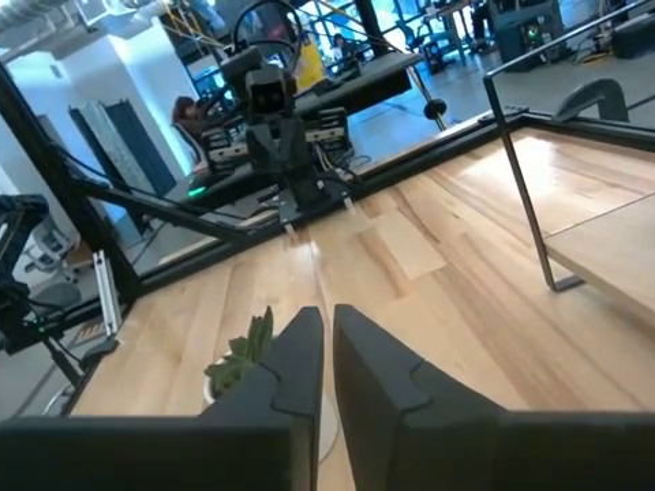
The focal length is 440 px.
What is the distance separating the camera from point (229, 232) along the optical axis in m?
0.762

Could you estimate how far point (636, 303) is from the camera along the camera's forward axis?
27.1 centimetres

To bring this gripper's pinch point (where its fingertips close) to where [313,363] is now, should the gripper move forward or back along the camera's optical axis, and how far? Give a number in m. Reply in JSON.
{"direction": "back", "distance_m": 0.036}

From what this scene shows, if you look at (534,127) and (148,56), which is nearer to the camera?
(534,127)

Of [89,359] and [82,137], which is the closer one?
[89,359]

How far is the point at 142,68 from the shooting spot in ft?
15.262

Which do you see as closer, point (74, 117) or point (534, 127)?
point (534, 127)

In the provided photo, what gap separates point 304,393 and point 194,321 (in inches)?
22.17

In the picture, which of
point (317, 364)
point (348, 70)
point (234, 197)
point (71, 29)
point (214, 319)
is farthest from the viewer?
point (71, 29)

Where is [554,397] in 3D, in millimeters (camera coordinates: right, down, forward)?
(140, 94, 285)

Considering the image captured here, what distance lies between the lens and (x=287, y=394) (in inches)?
2.46

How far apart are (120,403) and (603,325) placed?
1.528ft

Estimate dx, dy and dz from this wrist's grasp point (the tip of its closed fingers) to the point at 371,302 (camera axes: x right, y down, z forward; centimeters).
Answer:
(4.4, 3.9, 35.3)

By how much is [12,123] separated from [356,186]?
1.816ft

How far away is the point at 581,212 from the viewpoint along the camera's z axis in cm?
45.9

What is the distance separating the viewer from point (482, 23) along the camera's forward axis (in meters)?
4.453

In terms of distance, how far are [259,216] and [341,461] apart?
2.113 feet

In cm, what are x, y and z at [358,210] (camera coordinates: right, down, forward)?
(4.7, -5.5, 71.3)

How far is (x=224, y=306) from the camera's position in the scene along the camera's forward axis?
1.946 feet

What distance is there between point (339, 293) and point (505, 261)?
17.3 cm

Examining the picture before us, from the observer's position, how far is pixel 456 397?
0.065 m

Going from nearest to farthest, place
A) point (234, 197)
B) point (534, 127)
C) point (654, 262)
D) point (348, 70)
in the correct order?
point (654, 262), point (534, 127), point (234, 197), point (348, 70)

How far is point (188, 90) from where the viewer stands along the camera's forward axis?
4.821 meters

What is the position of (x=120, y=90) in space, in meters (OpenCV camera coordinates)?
(-2.282, -1.712, 4.704)

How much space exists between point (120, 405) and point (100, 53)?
5.138 m

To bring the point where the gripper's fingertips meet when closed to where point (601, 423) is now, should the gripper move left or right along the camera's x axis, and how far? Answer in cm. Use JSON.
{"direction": "right", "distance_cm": 2.1}

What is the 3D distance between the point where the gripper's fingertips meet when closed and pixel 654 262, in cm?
26.9
